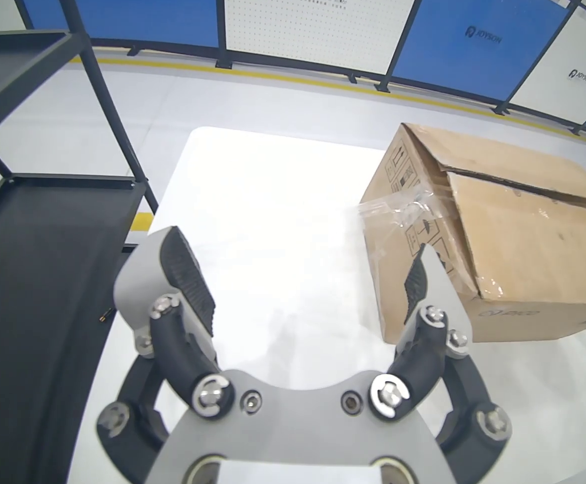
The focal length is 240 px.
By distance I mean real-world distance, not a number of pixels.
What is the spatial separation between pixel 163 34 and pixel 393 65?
6.471ft

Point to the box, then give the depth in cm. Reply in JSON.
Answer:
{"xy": [515, 230], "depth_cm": 20.9}

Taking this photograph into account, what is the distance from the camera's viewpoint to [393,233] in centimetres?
30.4

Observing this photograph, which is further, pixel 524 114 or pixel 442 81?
pixel 524 114

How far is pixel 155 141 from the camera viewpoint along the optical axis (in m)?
1.365

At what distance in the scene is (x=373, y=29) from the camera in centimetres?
180.1

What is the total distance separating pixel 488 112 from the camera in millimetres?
2288

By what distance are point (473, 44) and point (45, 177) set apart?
3040 mm

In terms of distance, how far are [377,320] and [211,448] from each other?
0.990 ft

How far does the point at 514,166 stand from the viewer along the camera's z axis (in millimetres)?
265

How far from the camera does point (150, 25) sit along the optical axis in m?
1.734

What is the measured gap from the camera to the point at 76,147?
4.044 feet

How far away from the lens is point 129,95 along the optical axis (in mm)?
1583

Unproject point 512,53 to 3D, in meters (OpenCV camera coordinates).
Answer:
(2.054, -1.770, 1.898)

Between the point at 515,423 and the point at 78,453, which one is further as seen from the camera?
the point at 515,423

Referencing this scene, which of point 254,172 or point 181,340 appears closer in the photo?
point 181,340

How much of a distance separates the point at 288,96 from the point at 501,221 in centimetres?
204.7

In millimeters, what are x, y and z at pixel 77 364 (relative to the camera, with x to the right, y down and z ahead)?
(-369, 210, 399)
